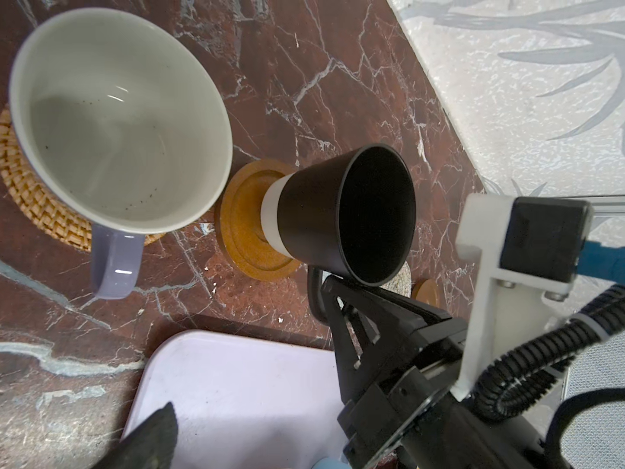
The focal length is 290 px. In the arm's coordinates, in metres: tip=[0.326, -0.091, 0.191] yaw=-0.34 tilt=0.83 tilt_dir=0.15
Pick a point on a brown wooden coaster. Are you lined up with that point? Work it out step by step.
Brown wooden coaster: at (242, 238)
Spot straight below the gripper: (142, 309)
Offset right in the picture ≈ 0.082 m
Offset up in the picture ≈ 0.048 m
Picture right, in the arm's axes = (cos(yaw), sin(yaw)) = (cos(-0.34), sin(-0.34)) = (0.943, -0.333)
Picture up, in the arm's axes = (-sin(yaw), cos(yaw)) = (0.333, 0.943)
Move = offset right * picture right + offset up * picture up = 0.082 * (0.943, -0.333) + 0.048 * (0.333, 0.943) = (0.093, 0.018) m
New position = tip + move = (0.326, -0.091) + (0.093, 0.018) = (0.419, -0.073) m
Distance to move = sqrt(0.093^2 + 0.018^2) = 0.095 m
Lined up (within 0.02 m)? 0.095 >= 0.02, so no
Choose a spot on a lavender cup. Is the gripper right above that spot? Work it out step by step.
Lavender cup: at (122, 116)
Spot straight below the gripper: (142, 309)
Offset right in the picture ≈ -0.009 m
Offset up in the picture ≈ 0.126 m
Picture right, in the arm's axes = (cos(yaw), sin(yaw)) = (cos(-0.34), sin(-0.34)) = (0.943, -0.333)
Picture up, in the arm's axes = (-sin(yaw), cos(yaw)) = (0.333, 0.943)
Move = offset right * picture right + offset up * picture up = -0.009 * (0.943, -0.333) + 0.126 * (0.333, 0.943) = (0.033, 0.122) m
New position = tip + move = (0.326, -0.091) + (0.033, 0.122) = (0.359, 0.031) m
Distance to move = sqrt(0.033^2 + 0.122^2) = 0.126 m
Lined up (within 0.02 m)? 0.126 >= 0.02, so no
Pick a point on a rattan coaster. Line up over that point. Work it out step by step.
Rattan coaster: at (28, 197)
Spot straight below the gripper: (142, 309)
Offset right in the picture ≈ -0.057 m
Offset up in the picture ≈ 0.075 m
Picture right, in the arm's axes = (cos(yaw), sin(yaw)) = (cos(-0.34), sin(-0.34)) = (0.943, -0.333)
Picture up, in the arm's axes = (-sin(yaw), cos(yaw)) = (0.333, 0.943)
Move = offset right * picture right + offset up * picture up = -0.057 * (0.943, -0.333) + 0.075 * (0.333, 0.943) = (-0.029, 0.090) m
New position = tip + move = (0.326, -0.091) + (-0.029, 0.090) = (0.297, -0.001) m
Distance to move = sqrt((-0.029)^2 + 0.090^2) = 0.095 m
Lined up before moving (within 0.02 m)? 0.095 >= 0.02, so no
